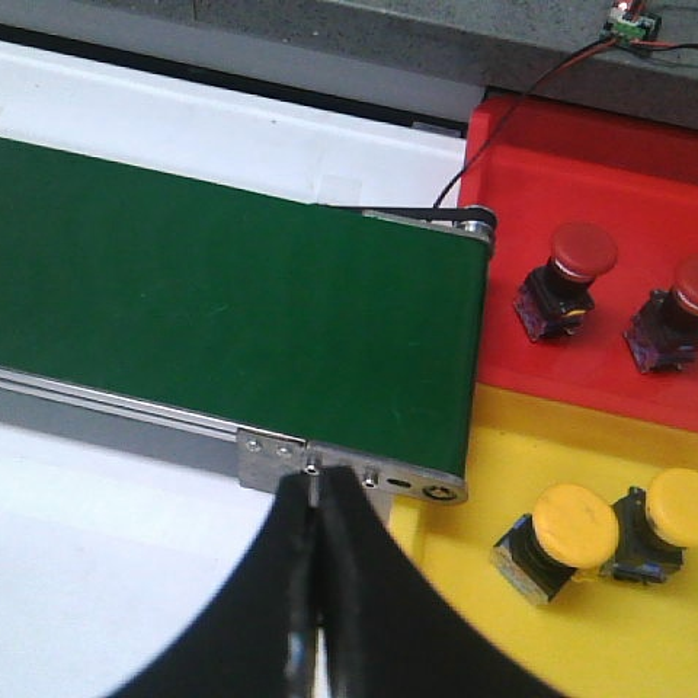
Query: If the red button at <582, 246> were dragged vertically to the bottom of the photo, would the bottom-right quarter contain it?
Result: yes
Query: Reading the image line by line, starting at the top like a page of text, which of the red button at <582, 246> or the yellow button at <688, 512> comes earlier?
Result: the red button
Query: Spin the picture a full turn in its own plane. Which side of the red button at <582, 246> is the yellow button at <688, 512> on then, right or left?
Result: right
